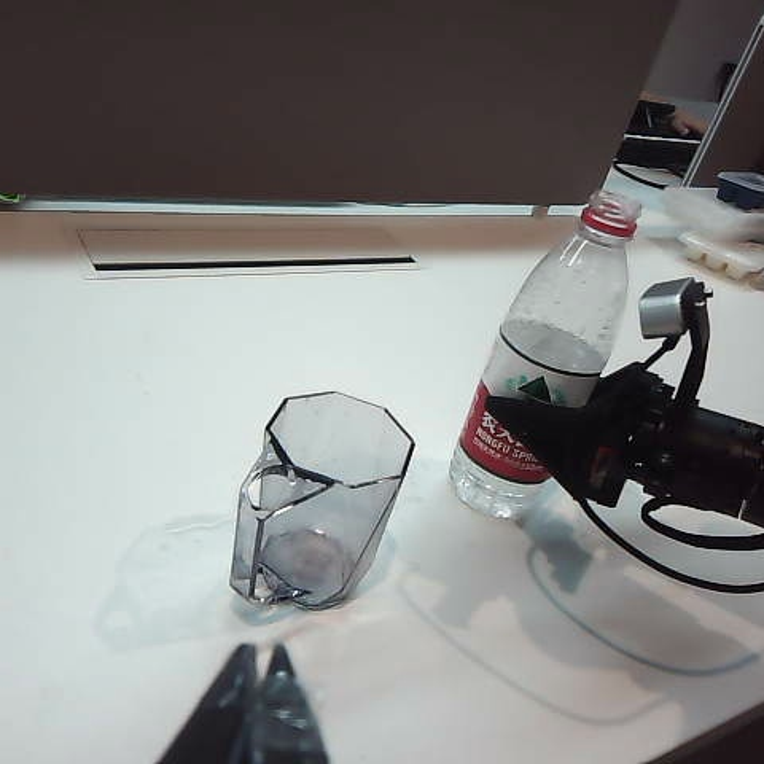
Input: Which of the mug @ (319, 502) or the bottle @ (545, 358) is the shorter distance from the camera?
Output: The mug.
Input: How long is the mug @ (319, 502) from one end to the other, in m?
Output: About 0.12 m.
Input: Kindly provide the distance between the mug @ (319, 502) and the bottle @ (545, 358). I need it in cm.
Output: About 17 cm.
